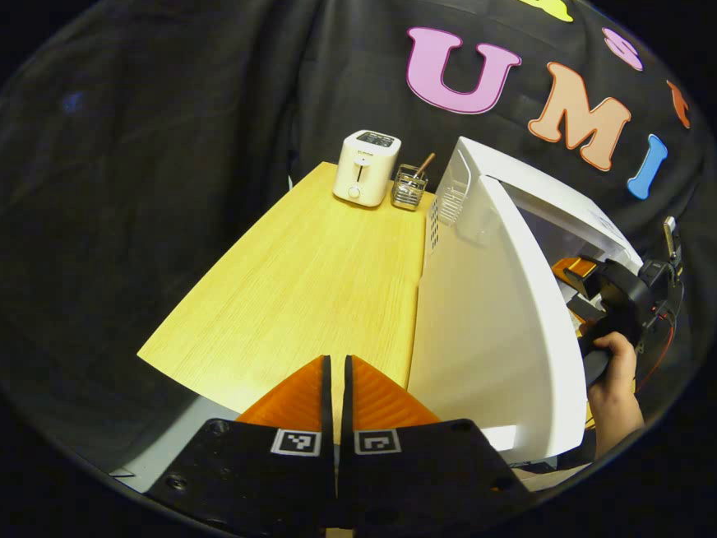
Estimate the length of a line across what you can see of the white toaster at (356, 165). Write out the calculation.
Actual span ≈ 12.2 cm
Endpoints: (338, 160), (390, 175)
Apparent span = sqrt((390 - 338)^2 + (175 - 160)^2) = 54 px
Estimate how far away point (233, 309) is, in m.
0.348
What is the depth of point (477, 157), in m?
0.358
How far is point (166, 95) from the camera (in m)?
0.303
